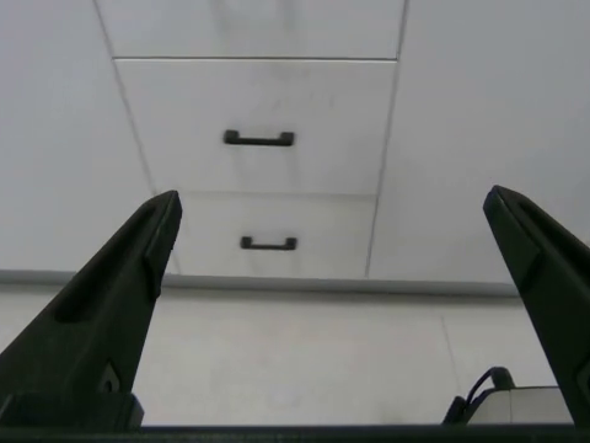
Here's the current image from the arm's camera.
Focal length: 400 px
### Report the depth value at point column 342, row 384.
A. 736 millimeters B. 1306 millimeters
A.

### What's the distance from my viewpoint to the floor at pixel column 283, row 357?
A. 776 millimeters B. 1470 millimeters
A.

### Where along the depth axis is point column 564, row 32, counting from the camera?
A. 238 millimeters B. 484 millimeters
B.

### distance from camera to point column 440, row 240?
A. 709 millimeters B. 1021 millimeters
A.

### how far is the floor at pixel column 283, row 357 from point column 440, row 240 in real life
A. 770 millimeters B. 1116 millimeters C. 366 millimeters D. 531 millimeters
C.

